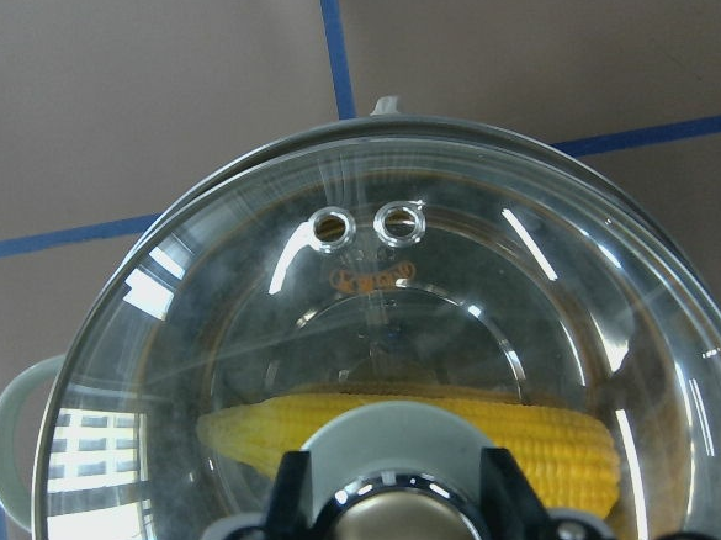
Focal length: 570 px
At what distance from the camera does the spot at pixel [93, 257] appear?
[A] 15.5cm [B] 50.8cm [C] 23.0cm [D] 34.2cm
D
Depth reading at the spot at pixel [59, 478]?
[A] 5.3cm [B] 19.6cm [C] 10.2cm
B
From where this photo was taken, how far away is the spot at pixel [330, 42]?
[A] 16.7cm [B] 34.3cm [C] 70.4cm [D] 8.1cm
B
What's nearer the camera in this picture, the spot at pixel [175, 5] or the spot at pixel [371, 222]?
[A] the spot at pixel [371, 222] [B] the spot at pixel [175, 5]
A
Is it the spot at pixel [317, 506] or the spot at pixel [213, 355] that's farther from the camera?
[A] the spot at pixel [317, 506] [B] the spot at pixel [213, 355]
B
